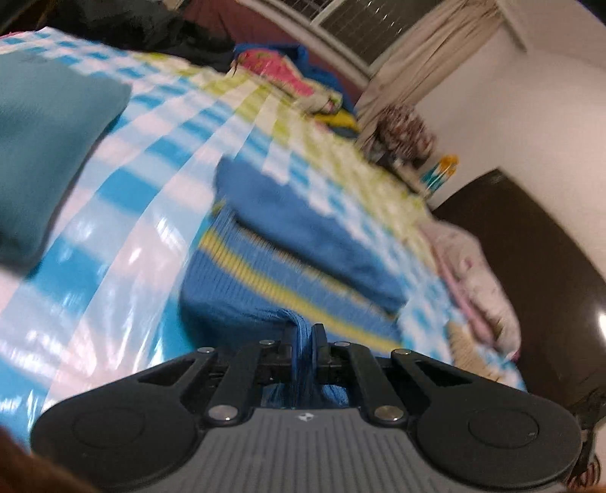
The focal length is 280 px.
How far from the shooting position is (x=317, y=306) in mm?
328

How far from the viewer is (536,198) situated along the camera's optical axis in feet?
3.89

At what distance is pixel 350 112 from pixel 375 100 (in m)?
0.29

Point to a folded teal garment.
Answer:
(42, 144)

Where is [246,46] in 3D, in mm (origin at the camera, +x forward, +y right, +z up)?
(1486, -407, 1483)

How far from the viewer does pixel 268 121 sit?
0.70 metres

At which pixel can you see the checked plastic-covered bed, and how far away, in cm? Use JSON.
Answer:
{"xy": [125, 235], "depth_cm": 20.7}

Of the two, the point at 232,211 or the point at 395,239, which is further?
the point at 395,239

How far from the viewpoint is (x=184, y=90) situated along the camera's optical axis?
0.47 metres

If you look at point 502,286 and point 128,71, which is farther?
point 502,286

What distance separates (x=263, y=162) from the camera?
1.634 ft

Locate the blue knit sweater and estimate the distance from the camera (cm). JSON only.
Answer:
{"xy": [280, 273], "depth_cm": 31.6}

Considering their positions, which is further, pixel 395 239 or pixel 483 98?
pixel 483 98

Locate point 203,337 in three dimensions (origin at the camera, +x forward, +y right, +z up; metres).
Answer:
(0.200, -0.078, -0.056)

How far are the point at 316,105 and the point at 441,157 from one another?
1.08 meters

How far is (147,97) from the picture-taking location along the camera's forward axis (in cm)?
36.1

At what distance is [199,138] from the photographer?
0.39m

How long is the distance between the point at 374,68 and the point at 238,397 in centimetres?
260.5

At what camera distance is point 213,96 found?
56.0 cm
